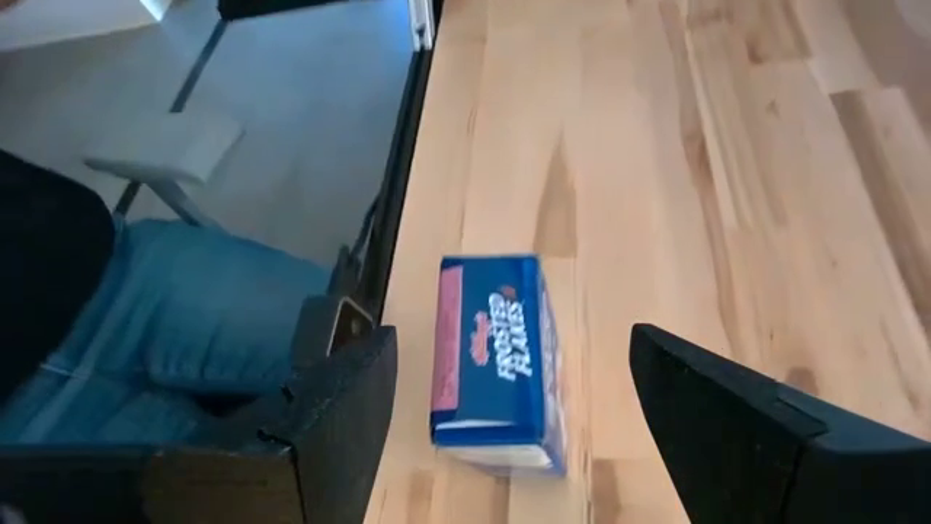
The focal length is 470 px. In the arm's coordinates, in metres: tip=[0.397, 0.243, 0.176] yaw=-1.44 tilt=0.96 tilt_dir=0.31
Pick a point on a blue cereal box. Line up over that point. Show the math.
Blue cereal box: pixel (495, 363)
Spot straight below the gripper: (550, 414)
Gap right in the image ≈ -0.017 m
Gap up in the image ≈ 0.015 m
Image right, in the arm's axes = (cos(yaw), sin(yaw)) = (cos(-1.44), sin(-1.44)) = (0.130, -0.991)
Image up, in the arm's axes = (-sin(yaw), cos(yaw)) = (0.991, 0.130)
Move = gap right × image right + gap up × image up = -0.017 × (0.130, -0.991) + 0.015 × (0.991, 0.130) = (0.013, 0.019) m
New position = tip + move = (0.397, 0.243) + (0.013, 0.019) = (0.410, 0.262) m
Distance to move = √(0.013² + 0.019²) = 0.023 m
Lined up before the move (within 0.02 m)? 0.023 ≥ 0.02, so no
